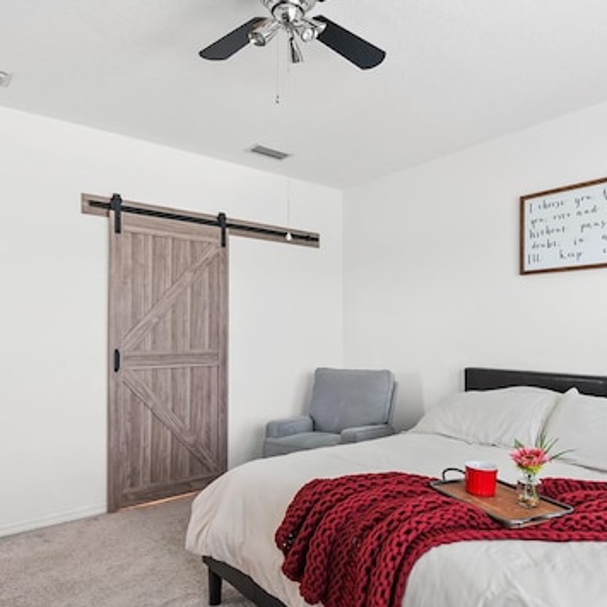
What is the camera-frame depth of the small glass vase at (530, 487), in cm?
184.1
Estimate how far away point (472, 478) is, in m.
1.928
